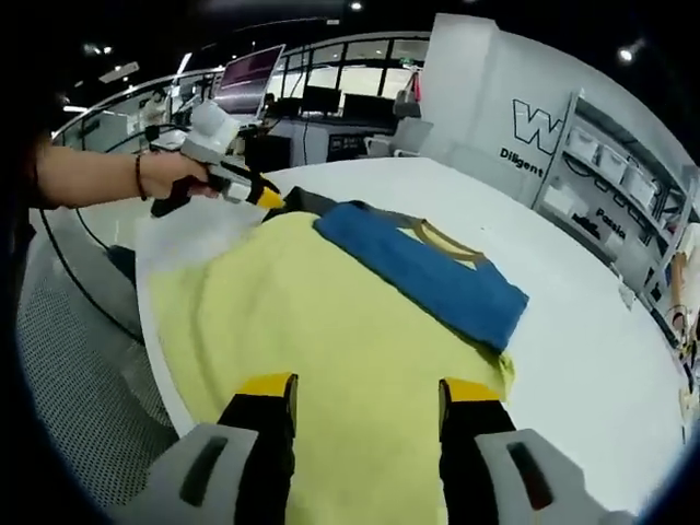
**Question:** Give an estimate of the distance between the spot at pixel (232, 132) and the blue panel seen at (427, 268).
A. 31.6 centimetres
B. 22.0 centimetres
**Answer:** A

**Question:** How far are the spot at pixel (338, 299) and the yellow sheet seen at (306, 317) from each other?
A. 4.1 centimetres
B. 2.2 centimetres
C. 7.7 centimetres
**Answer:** A

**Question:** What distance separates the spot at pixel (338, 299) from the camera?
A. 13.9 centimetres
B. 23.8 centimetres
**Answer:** B

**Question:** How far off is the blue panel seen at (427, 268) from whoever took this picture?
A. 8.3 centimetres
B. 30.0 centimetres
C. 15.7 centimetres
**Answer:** B

